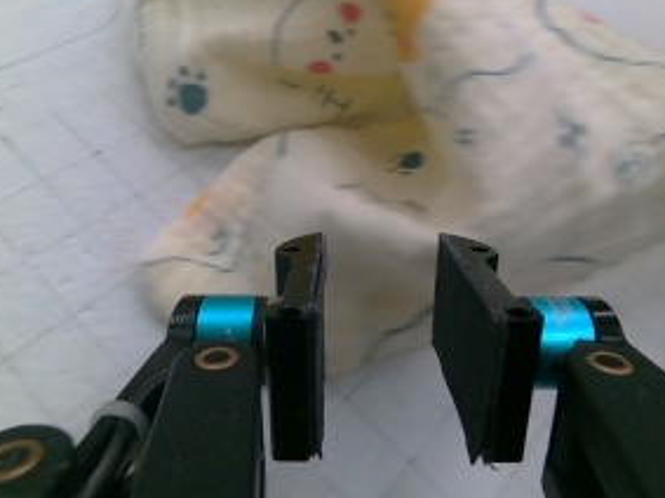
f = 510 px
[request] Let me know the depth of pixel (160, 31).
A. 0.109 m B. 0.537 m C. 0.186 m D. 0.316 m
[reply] C
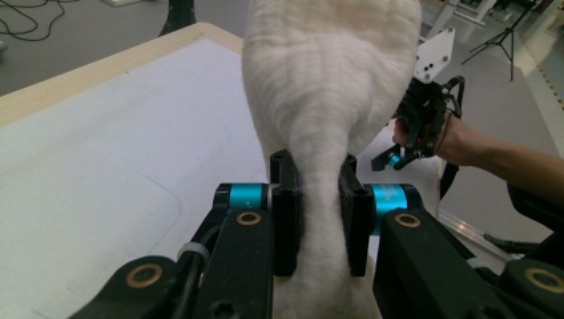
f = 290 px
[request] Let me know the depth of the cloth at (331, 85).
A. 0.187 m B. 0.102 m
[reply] B
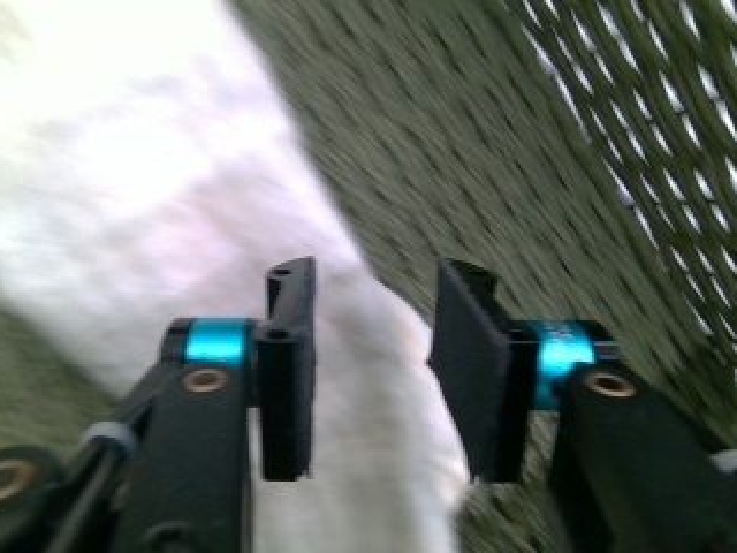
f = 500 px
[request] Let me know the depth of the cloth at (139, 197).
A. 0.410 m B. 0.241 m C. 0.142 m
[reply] C
